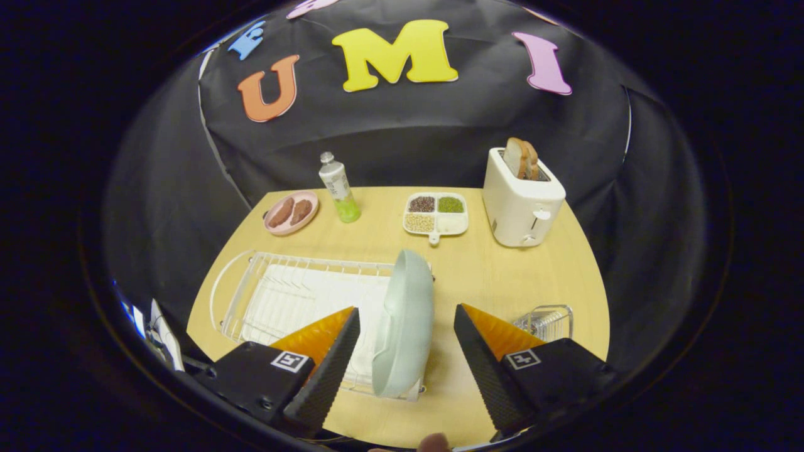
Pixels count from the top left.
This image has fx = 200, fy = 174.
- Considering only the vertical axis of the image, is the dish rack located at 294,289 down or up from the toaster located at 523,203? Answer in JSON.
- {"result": "down"}
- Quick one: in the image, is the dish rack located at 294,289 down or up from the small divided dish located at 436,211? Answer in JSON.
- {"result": "down"}
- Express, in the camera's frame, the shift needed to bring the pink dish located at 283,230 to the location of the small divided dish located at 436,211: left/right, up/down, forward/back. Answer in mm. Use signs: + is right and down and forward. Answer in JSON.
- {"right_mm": 423, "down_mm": -54, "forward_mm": 18}
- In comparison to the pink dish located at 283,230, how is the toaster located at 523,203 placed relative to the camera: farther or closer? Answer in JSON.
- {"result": "closer"}
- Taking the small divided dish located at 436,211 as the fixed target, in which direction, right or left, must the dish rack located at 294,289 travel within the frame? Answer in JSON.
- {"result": "right"}
